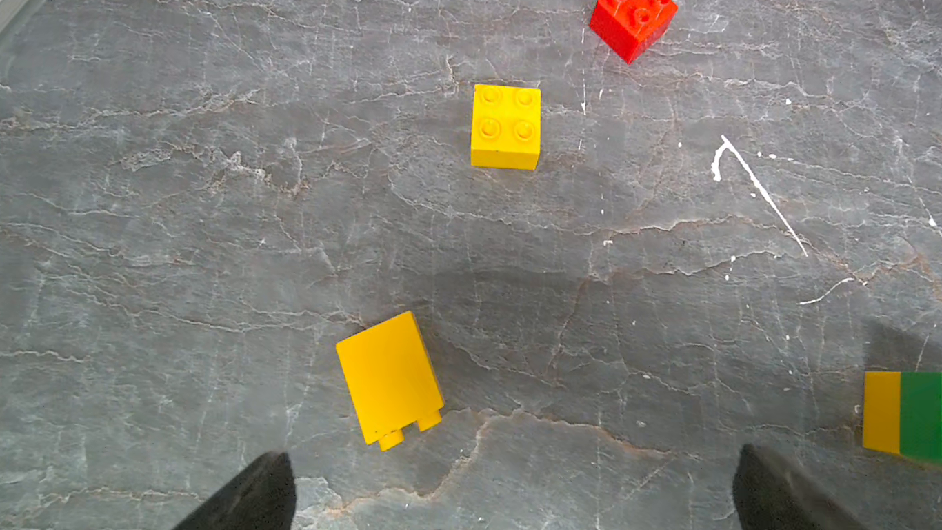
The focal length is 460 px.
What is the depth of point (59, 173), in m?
0.208
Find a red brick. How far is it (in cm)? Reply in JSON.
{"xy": [635, 13], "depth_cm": 23.5}
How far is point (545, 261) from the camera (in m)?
0.217
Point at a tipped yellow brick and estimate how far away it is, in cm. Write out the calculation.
Location: (387, 382)
Edges: (351, 397), (432, 368)
Span in the image = sqrt((432 - 351)^2 + (397 - 368)^2) = 86 px
Physical span ≈ 3.3 cm
Distance from the camera = focal length * physical span / span in the image = 460 * 3.3 / 86 = 17.7 cm
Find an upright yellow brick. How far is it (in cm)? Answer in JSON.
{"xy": [504, 127], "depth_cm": 21.3}
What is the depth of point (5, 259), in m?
0.195
